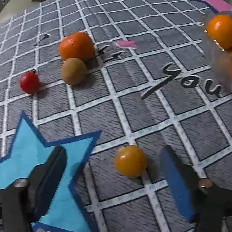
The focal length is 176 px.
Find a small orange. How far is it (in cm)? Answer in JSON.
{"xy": [130, 161], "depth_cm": 10.7}
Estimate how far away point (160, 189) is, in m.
0.11
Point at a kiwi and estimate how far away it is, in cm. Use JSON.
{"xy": [74, 71], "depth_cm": 16.3}
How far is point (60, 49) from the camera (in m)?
0.17
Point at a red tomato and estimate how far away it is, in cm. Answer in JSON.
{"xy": [29, 82], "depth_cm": 16.6}
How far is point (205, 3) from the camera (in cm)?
25.8
